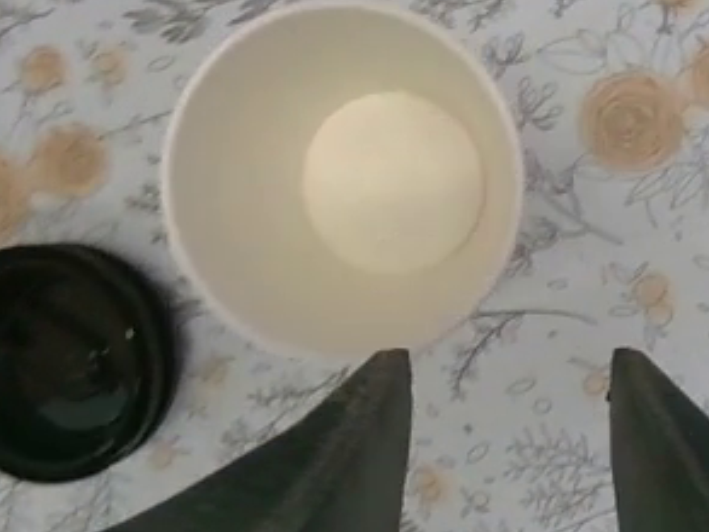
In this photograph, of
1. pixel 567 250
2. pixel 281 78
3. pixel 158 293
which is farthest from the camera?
pixel 158 293

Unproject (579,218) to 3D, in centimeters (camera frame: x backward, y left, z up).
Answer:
(-36.0, -8.7, 1.8)

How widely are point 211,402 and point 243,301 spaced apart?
0.496ft

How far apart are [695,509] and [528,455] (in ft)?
0.97

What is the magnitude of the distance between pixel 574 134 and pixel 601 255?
4.8 cm

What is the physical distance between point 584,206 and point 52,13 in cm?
22.4

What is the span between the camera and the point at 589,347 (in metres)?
0.36

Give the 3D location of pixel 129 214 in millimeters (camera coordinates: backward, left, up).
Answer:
(-398, 88, 21)

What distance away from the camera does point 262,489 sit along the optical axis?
94 millimetres

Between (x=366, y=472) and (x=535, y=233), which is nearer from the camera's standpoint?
(x=366, y=472)

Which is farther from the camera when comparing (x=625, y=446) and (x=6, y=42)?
(x=6, y=42)

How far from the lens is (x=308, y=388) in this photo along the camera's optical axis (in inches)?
15.28

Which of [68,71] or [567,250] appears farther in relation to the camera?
[68,71]

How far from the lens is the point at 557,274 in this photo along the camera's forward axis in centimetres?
36.3

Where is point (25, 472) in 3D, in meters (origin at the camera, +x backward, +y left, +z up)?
(-0.381, 0.121, -0.077)

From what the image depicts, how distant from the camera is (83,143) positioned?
15.74 inches

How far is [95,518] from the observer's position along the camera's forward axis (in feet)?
1.35

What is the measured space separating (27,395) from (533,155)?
0.727ft

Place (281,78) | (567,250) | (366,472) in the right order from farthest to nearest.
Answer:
1. (567,250)
2. (281,78)
3. (366,472)

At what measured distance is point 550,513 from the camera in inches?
14.62

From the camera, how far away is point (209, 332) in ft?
1.30

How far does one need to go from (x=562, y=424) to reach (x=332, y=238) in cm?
13.0

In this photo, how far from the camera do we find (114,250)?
40.0 centimetres
